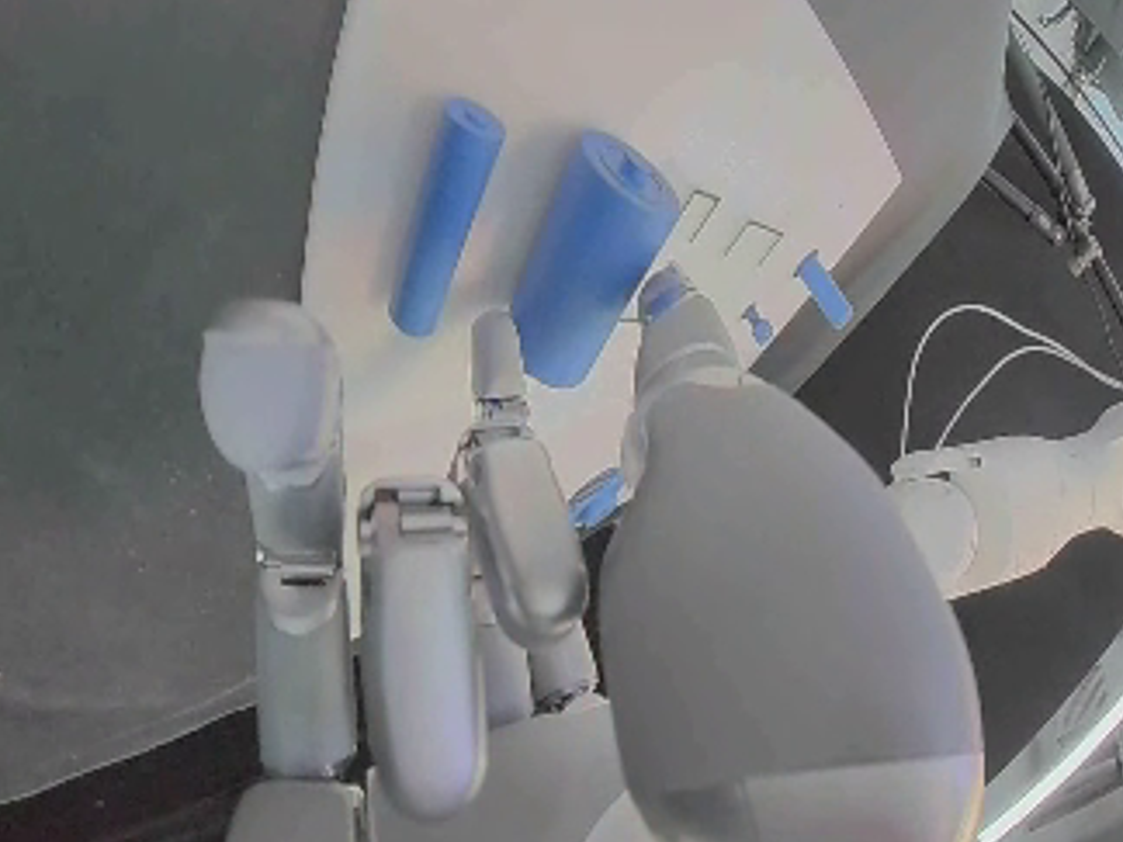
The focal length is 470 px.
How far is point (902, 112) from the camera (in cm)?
22.3
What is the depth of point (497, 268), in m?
0.137
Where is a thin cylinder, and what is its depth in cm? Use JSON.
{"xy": [445, 216], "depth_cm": 9.4}
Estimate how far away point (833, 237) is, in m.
0.296
